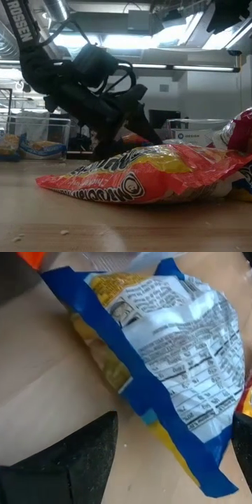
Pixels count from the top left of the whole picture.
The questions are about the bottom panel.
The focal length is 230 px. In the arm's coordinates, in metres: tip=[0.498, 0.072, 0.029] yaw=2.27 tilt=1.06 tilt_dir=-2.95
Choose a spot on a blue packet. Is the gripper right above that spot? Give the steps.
Blue packet: pixel (163, 363)
Going straight down, the gripper lands at: (172, 419)
Error right in the picture ≈ -0.019 m
Error up in the picture ≈ 0.017 m
Picture right, in the arm's axes = (cos(yaw), sin(yaw)) = (cos(2.27), sin(2.27)) = (-0.644, 0.765)
Picture up, in the arm's axes = (-sin(yaw), cos(yaw)) = (-0.765, -0.644)
Move = error right · picture right + error up · picture up = -0.019 · (-0.644, 0.765) + 0.017 · (-0.765, -0.644) = (-0.001, -0.025) m
New position = tip + move = (0.498, 0.072) + (-0.001, -0.025) = (0.497, 0.047) m
Distance to move = √((-0.001)² + (-0.025)²) = 0.025 m
Lined up (within 0.02 m)? 0.025 ≥ 0.02, so no
